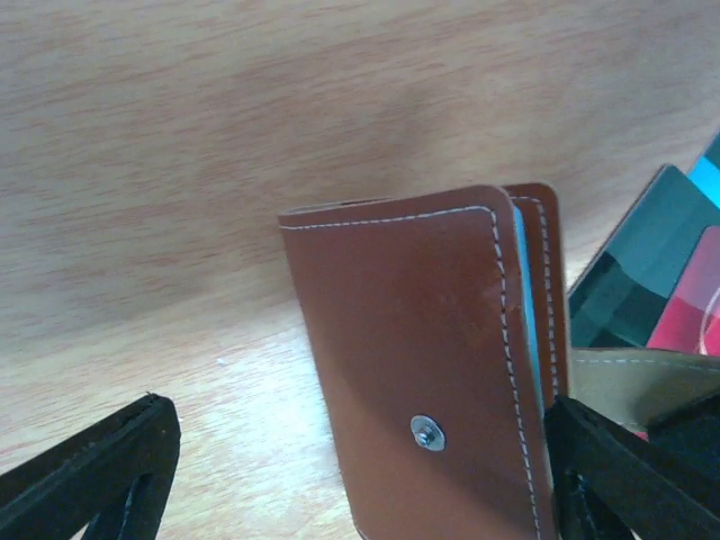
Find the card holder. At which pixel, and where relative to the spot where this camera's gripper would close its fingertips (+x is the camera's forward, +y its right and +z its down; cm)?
[415,361], offset (-0.3, 1.2, -1.4)

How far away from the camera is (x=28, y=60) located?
11.5 cm

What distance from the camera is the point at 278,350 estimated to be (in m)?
0.143

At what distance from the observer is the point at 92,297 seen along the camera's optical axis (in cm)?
13.0

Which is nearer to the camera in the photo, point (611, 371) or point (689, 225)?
point (611, 371)

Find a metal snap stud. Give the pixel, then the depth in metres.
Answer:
(426, 431), 0.098 metres

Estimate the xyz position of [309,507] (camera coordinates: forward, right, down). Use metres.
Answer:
(0.156, -0.017, 0.086)

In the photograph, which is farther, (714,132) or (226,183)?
(714,132)

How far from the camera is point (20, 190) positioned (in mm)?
121

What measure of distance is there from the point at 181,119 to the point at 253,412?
94 millimetres

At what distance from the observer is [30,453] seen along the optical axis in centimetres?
13.6

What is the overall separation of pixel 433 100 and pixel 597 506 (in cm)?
11.1

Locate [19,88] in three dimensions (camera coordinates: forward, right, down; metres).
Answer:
(0.116, -0.090, -0.048)

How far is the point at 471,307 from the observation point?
0.078m

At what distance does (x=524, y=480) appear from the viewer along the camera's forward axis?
83 millimetres

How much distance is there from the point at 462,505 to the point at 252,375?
0.075 metres

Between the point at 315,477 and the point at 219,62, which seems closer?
the point at 219,62

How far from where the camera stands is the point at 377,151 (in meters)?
0.135

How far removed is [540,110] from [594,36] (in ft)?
0.093
